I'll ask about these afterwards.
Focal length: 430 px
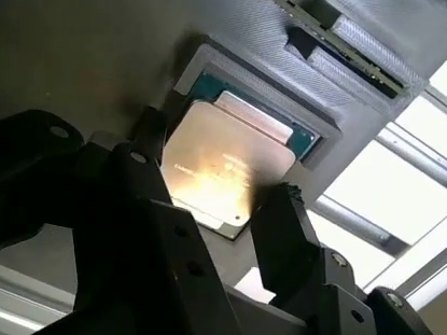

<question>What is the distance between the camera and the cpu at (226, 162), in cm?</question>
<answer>14.6 cm.</answer>
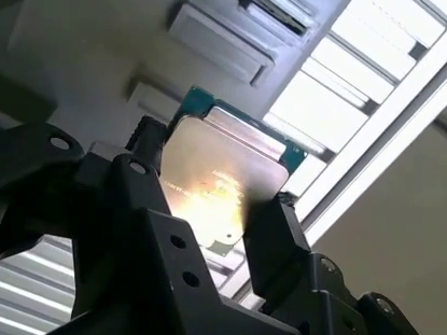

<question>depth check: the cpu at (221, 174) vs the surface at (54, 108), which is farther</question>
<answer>The surface at (54, 108).</answer>
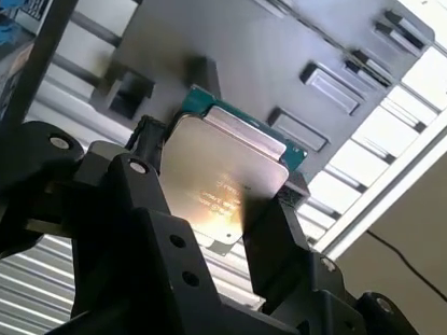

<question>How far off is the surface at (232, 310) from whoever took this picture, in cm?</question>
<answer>8.4 cm.</answer>
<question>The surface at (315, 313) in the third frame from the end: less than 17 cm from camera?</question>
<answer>Yes.</answer>
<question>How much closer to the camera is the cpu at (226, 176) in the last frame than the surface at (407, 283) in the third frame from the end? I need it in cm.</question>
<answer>7.8 cm.</answer>
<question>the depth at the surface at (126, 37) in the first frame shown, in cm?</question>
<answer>13.7 cm.</answer>
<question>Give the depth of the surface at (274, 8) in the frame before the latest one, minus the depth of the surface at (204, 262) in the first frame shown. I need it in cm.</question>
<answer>12.6 cm.</answer>
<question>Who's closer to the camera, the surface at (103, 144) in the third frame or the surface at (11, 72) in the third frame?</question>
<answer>The surface at (103, 144) in the third frame.</answer>
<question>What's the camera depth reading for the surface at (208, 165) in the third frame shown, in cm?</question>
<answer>13.1 cm.</answer>
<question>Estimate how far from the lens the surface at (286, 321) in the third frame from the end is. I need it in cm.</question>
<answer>8.9 cm.</answer>
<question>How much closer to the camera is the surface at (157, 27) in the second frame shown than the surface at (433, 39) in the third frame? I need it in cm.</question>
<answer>11.6 cm.</answer>
